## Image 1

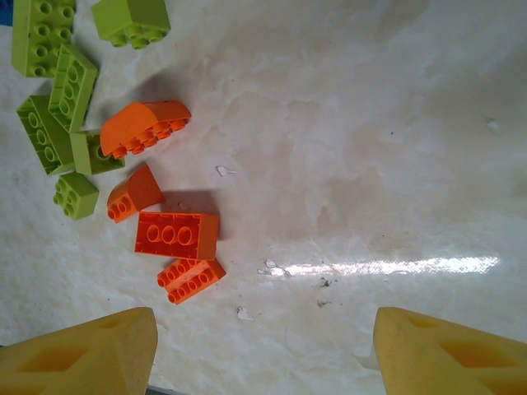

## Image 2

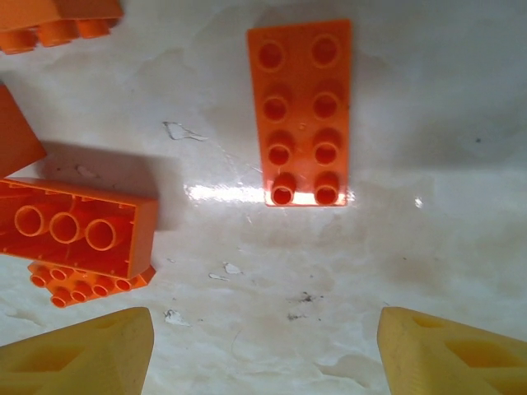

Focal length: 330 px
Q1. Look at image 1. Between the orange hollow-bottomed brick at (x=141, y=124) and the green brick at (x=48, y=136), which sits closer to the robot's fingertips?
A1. orange hollow-bottomed brick

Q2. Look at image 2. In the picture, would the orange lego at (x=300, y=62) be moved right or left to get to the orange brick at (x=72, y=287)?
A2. left

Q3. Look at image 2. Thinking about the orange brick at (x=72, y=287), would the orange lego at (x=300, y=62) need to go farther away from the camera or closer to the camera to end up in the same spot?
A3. farther

